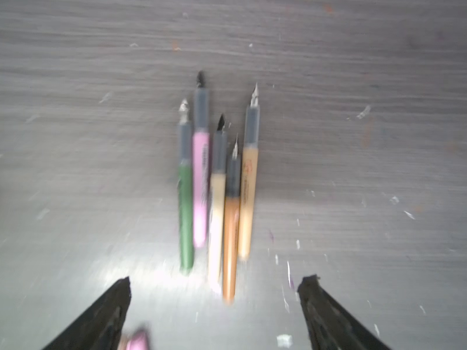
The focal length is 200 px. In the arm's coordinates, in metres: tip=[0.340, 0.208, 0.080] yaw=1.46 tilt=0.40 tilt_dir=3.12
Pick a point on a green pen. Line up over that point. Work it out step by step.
Green pen: pixel (185, 126)
Spot straight below the gripper: (218, 241)
Offset right in the picture ≈ -0.025 m
Offset up in the picture ≈ 0.082 m
Picture right, in the arm's axes = (cos(yaw), sin(yaw)) = (cos(1.46), sin(1.46)) = (0.111, 0.994)
Picture up, in the arm's axes = (-sin(yaw), cos(yaw)) = (-0.994, 0.111)
Move = offset right × picture right + offset up × picture up = -0.025 × (0.111, 0.994) + 0.082 × (-0.994, 0.111) = (-0.084, -0.016) m
Goal = tip + move = (0.340, 0.208) + (-0.084, -0.016) = (0.256, 0.192) m
Distance to move = √((-0.084)² + (-0.016)²) = 0.086 m
Lined up to begin with (within 0.02 m)? 0.086 ≥ 0.02, so no
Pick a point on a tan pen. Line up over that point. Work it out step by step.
Tan pen: pixel (253, 111)
Spot straight below the gripper: (218, 241)
Offset right in the picture ≈ 0.026 m
Offset up in the picture ≈ 0.093 m
Picture right, in the arm's axes = (cos(yaw), sin(yaw)) = (cos(1.46), sin(1.46)) = (0.111, 0.994)
Picture up, in the arm's axes = (-sin(yaw), cos(yaw)) = (-0.994, 0.111)
Move = offset right × picture right + offset up × picture up = 0.026 × (0.111, 0.994) + 0.093 × (-0.994, 0.111) = (-0.090, 0.036) m
Goal = tip + move = (0.340, 0.208) + (-0.090, 0.036) = (0.250, 0.244) m
Distance to move = √((-0.090)² + 0.036²) = 0.097 m
Lined up to begin with (within 0.02 m)? 0.097 ≥ 0.02, so no
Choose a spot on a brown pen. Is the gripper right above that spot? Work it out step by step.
Brown pen: pixel (233, 166)
Spot straight below the gripper: (218, 241)
Offset right in the picture ≈ 0.011 m
Offset up in the picture ≈ 0.054 m
Picture right, in the arm's axes = (cos(yaw), sin(yaw)) = (cos(1.46), sin(1.46)) = (0.111, 0.994)
Picture up, in the arm's axes = (-sin(yaw), cos(yaw)) = (-0.994, 0.111)
Move = offset right × picture right + offset up × picture up = 0.011 × (0.111, 0.994) + 0.054 × (-0.994, 0.111) = (-0.052, 0.017) m
Goal = tip + move = (0.340, 0.208) + (-0.052, 0.017) = (0.288, 0.225) m
Distance to move = √((-0.052)² + 0.017²) = 0.055 m
Lined up (within 0.02 m)? 0.055 ≥ 0.02, so no
